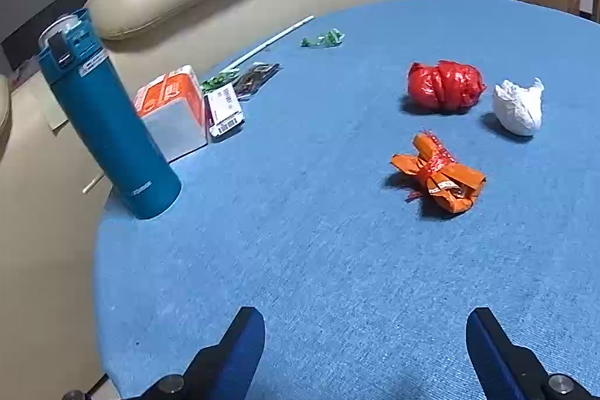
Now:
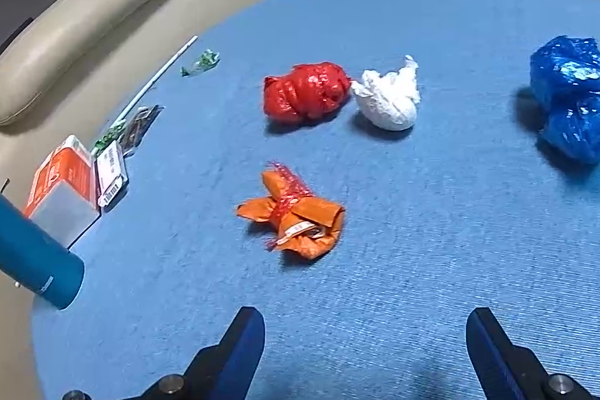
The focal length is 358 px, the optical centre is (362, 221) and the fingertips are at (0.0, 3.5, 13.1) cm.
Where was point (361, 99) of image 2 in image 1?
[501, 101]
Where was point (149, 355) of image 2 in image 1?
[264, 271]
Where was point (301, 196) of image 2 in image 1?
[448, 161]
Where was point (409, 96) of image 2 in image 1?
[537, 109]
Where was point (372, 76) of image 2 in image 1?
[512, 85]
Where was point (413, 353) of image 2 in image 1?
[533, 300]
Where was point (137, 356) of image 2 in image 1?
[248, 269]
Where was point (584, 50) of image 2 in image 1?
out of view
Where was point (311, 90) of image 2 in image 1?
[456, 84]
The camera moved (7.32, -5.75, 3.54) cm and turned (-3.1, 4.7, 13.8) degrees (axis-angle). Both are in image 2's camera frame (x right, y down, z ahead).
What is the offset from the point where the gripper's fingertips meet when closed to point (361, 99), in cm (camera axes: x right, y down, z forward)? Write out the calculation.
In image 1: (501, 101)
Lens distortion: too large to triangulate
Depth by eye: about 26.5 cm
Right of the camera: about 0.0 cm
Down from the camera: about -9.4 cm
Offset = (right, down, depth) - fingertips = (0.0, -9.4, 26.5) - (0.0, 3.5, 13.1) = (0.0, -12.9, 13.4) cm
Between the fingers? no
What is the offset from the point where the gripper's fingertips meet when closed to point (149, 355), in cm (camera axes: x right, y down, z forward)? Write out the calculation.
In image 1: (264, 271)
Lens distortion: too large to triangulate
Depth by eye: about 22.3 cm
Right of the camera: about -16.2 cm
Down from the camera: about 10.2 cm
Offset = (right, down, depth) - fingertips = (-16.2, 10.2, 22.3) - (0.0, 3.5, 13.1) = (-16.2, 6.7, 9.2) cm
Between the fingers? no
